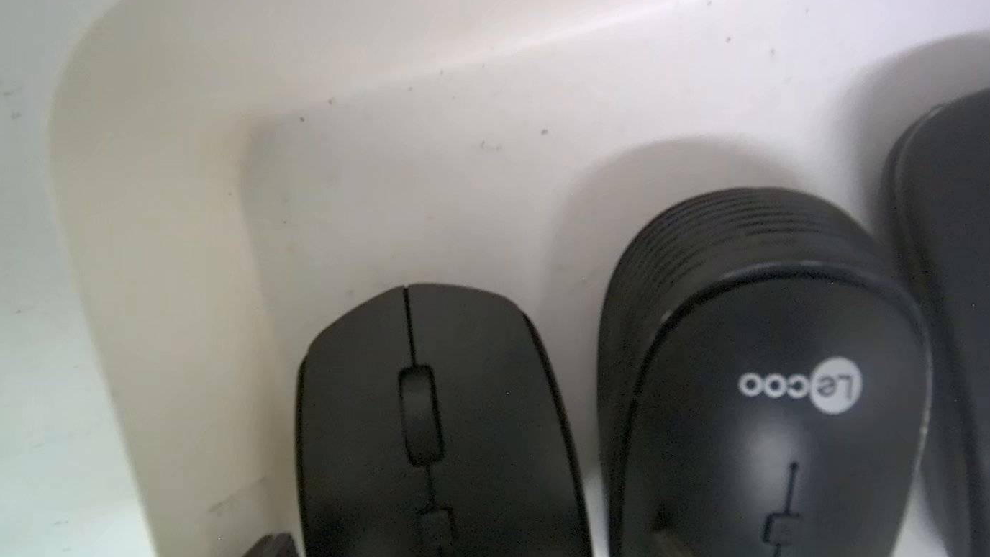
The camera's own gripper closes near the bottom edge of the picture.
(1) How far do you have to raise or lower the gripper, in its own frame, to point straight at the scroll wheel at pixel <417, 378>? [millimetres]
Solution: 30 up
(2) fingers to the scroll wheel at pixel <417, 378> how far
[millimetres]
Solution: 35
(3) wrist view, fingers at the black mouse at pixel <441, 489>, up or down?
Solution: up
